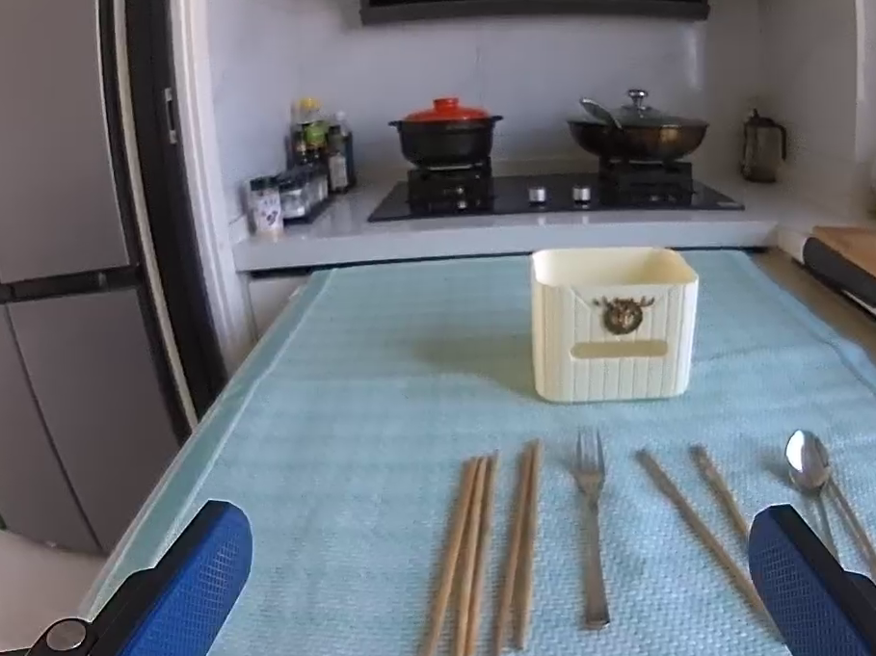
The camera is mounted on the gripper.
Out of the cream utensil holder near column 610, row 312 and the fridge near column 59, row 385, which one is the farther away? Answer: The fridge.
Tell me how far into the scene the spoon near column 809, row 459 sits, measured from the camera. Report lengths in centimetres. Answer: Around 45.0 cm.
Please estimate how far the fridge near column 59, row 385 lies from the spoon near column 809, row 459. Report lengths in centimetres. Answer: Around 139.6 cm.
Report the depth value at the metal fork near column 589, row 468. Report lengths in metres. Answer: Around 0.495 m.
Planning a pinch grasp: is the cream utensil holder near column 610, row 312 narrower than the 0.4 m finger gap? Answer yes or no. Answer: Yes.
